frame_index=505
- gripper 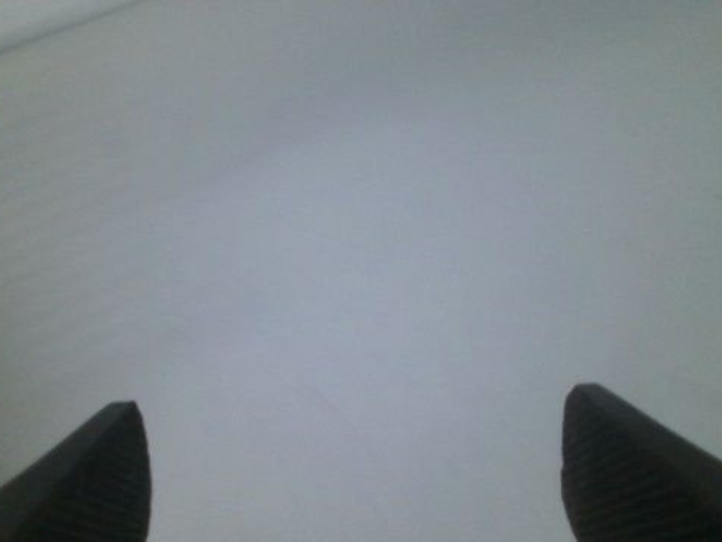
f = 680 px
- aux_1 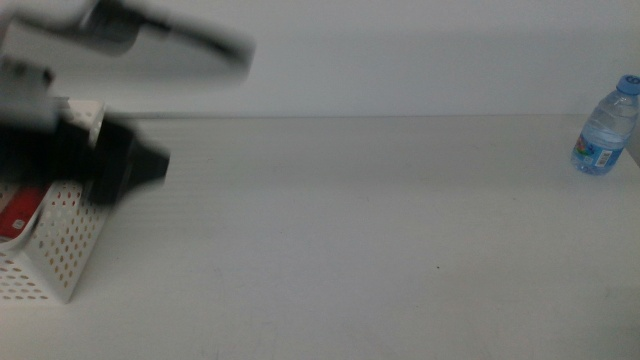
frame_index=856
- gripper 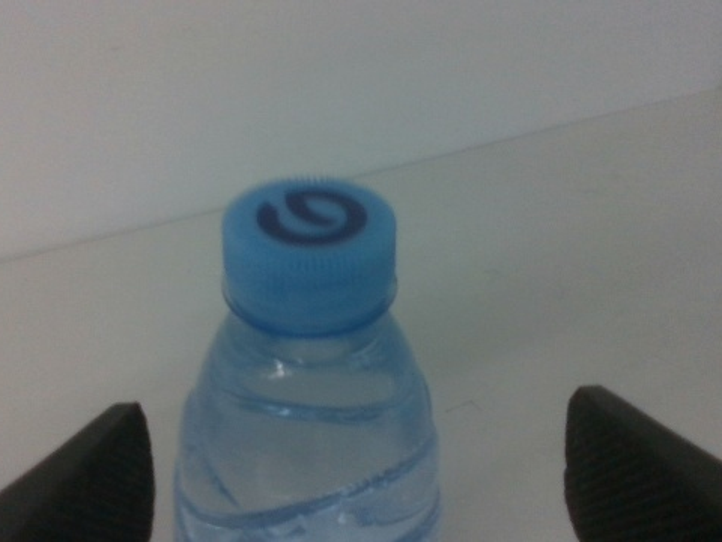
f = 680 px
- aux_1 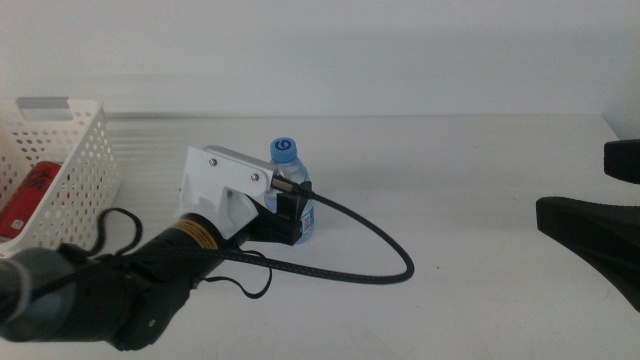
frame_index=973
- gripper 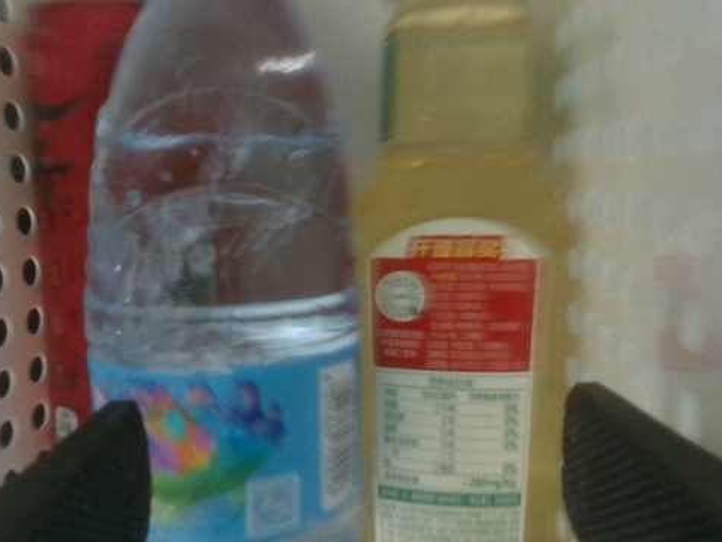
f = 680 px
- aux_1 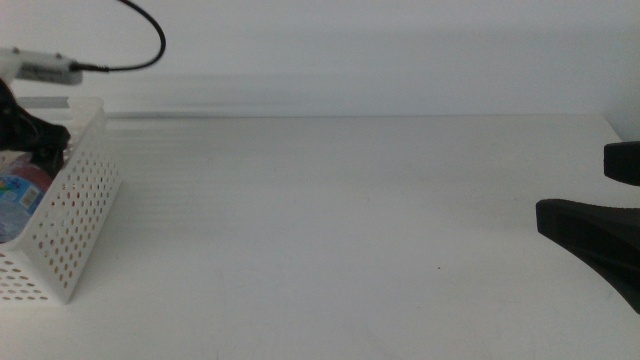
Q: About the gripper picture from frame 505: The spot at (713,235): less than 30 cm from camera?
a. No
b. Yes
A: a
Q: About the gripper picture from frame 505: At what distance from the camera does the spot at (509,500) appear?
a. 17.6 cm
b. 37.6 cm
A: b
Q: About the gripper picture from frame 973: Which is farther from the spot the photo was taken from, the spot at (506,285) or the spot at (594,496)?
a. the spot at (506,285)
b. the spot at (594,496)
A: a
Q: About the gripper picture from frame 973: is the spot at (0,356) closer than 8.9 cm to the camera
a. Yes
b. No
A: b
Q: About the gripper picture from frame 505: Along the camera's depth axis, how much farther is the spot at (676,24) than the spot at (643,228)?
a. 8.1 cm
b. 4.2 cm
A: a
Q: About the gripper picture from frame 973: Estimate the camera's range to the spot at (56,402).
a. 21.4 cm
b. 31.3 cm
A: a
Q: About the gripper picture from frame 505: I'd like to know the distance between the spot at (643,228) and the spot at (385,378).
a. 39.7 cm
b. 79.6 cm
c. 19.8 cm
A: c
